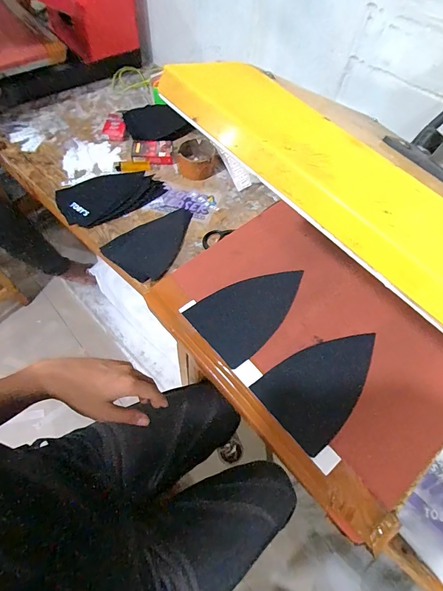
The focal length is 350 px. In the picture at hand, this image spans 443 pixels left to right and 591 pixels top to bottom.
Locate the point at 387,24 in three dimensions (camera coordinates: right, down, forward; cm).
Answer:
(26.5, -43.2, 55.7)

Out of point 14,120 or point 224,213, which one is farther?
point 14,120

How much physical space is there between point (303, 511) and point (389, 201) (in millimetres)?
1144

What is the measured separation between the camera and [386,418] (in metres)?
0.40

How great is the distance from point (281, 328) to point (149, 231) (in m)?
0.40

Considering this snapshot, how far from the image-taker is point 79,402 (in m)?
0.43

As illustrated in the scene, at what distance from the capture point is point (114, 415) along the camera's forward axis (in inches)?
17.53

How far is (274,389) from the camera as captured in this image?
0.41 m

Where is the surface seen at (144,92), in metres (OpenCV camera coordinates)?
(-0.214, -0.563, 0.975)

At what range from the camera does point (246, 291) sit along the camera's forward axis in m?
0.48

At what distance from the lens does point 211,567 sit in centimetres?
55.4

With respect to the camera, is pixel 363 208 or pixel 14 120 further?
pixel 14 120

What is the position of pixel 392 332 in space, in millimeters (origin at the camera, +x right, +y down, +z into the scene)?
(222, 48, 449)

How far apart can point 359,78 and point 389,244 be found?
61.5cm

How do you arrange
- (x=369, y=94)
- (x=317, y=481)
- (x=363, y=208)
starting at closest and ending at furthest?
1. (x=363, y=208)
2. (x=317, y=481)
3. (x=369, y=94)

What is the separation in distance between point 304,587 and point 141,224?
3.670 feet

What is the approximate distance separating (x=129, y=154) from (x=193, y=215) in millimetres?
245

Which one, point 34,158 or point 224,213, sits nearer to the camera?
point 224,213

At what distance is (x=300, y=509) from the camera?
3.539 feet

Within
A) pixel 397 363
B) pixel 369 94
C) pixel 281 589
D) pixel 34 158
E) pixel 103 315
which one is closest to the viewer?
pixel 397 363

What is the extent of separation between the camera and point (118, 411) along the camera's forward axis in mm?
451

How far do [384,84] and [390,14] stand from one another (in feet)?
0.36

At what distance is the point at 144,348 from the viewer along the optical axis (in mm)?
1313
